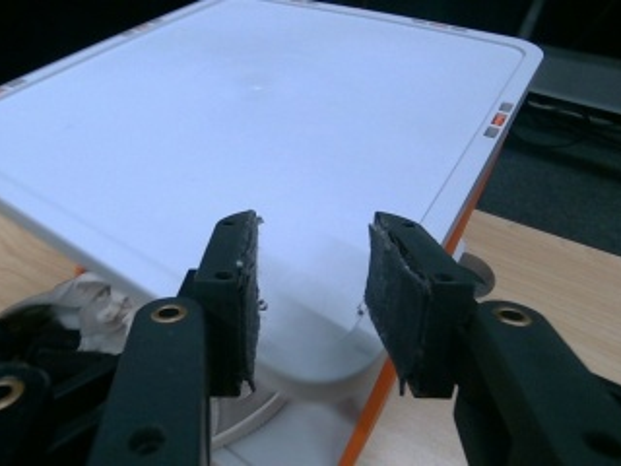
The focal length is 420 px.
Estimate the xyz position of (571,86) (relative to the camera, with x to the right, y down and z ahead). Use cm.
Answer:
(81.7, -46.1, 138.4)

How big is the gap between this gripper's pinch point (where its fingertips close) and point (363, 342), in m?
0.03

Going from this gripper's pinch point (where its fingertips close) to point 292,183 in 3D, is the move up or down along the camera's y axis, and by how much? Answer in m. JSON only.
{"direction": "up", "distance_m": 0.029}

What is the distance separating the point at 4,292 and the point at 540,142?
1.80 metres

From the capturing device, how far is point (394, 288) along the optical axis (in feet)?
0.29

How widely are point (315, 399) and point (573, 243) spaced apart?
14.21 inches

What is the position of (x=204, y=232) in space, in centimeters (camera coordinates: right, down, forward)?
(-3.8, 0.0, 15.0)

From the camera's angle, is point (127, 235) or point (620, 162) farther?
point (620, 162)

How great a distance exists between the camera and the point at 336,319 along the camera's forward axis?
12.4 cm

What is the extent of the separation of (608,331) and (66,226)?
0.36 m

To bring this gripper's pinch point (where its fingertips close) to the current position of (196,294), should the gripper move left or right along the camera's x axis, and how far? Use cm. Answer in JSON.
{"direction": "left", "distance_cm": 2.0}

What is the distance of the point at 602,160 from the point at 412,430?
1.71m

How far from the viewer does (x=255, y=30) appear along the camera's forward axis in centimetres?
28.5

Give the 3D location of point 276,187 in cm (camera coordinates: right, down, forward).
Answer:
(-1.4, -1.8, 16.9)

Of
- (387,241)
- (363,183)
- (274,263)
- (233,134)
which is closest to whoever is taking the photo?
(387,241)

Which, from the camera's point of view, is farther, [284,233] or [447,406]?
[447,406]

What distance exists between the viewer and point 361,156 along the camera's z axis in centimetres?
18.5

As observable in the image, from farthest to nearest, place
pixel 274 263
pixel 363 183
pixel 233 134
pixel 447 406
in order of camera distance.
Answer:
pixel 447 406 → pixel 233 134 → pixel 363 183 → pixel 274 263

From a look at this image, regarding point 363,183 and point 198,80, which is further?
point 198,80

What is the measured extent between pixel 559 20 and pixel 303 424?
1.66m

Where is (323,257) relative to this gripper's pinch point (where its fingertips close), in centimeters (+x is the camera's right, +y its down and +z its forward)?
(0.4, 0.0, 3.0)

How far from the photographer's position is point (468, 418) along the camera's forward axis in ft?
0.24

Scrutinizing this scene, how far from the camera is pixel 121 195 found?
163 mm

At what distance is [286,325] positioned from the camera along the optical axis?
0.399 feet

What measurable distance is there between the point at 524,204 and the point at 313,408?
53.70 inches

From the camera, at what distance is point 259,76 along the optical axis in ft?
0.78

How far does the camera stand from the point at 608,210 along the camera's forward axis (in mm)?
1412
